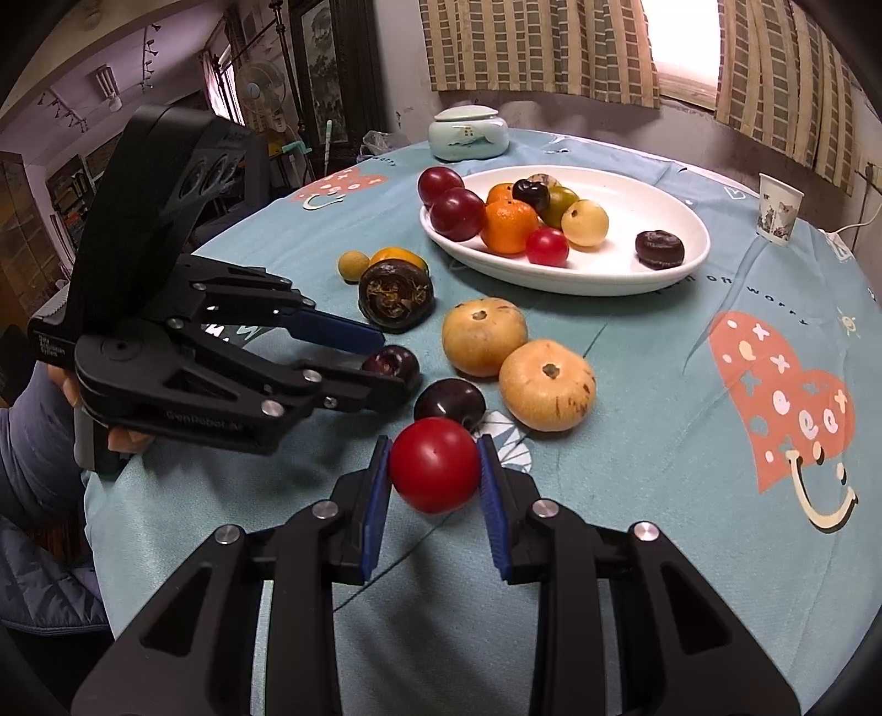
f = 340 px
If the dark brown round fruit located at (396, 294) were put where the pale ceramic jar is and the pale ceramic jar where the dark brown round fruit located at (396, 294) is, would the pale ceramic jar be moving away from the camera?
A. yes
B. no
B.
With only the camera's flash lighting them and equally reflective surfaces, which should I tell someone will look dimmer, the red tomato located at (433, 458) or the pale ceramic jar?
A. the red tomato
B. the pale ceramic jar
B.
Using a camera frame where z increases straight out from the lens, is the z value of the red tomato located at (433, 458) smaller than that of the dark brown round fruit located at (396, 294)?
A. no
B. yes
B.
